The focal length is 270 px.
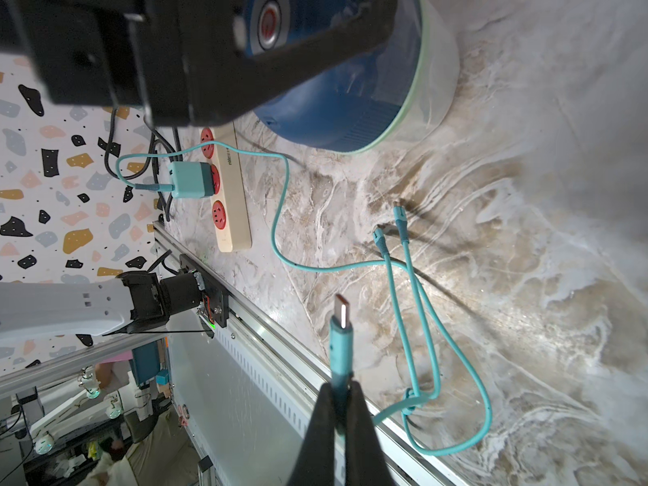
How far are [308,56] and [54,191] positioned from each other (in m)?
0.773

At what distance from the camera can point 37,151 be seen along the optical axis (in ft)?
1.886

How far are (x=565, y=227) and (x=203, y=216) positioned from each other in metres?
0.496

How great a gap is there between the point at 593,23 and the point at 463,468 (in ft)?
0.898

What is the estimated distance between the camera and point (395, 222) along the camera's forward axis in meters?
0.208

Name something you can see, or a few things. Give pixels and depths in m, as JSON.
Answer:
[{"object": "teal plug", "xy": [340, 333], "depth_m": 0.081}]

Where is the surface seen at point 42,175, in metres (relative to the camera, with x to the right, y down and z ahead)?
(-0.569, -0.129, 0.589)

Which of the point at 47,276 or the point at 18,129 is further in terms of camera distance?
the point at 47,276

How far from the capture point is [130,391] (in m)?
1.214

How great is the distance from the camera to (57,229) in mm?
627

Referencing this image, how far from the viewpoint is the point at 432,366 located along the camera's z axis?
205 mm

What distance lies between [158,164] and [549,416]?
0.744 metres

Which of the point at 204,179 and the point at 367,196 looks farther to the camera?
the point at 204,179

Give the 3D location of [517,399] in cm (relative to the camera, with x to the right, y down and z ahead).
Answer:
(12.6, 9.5, 16.9)

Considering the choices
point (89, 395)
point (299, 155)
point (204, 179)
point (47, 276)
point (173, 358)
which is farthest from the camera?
point (89, 395)

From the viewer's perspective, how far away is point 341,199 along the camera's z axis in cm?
25.3

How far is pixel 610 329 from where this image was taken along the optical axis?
0.432 feet

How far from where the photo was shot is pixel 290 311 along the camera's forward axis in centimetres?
34.4
